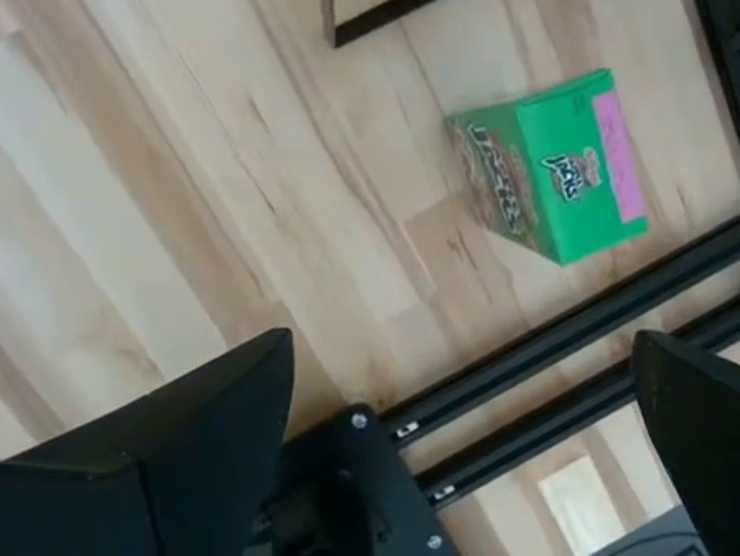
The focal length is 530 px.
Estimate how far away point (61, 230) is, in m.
0.30
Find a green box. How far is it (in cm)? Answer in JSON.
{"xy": [544, 146], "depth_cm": 21.3}
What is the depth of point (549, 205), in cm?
21.9
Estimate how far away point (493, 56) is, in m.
0.32
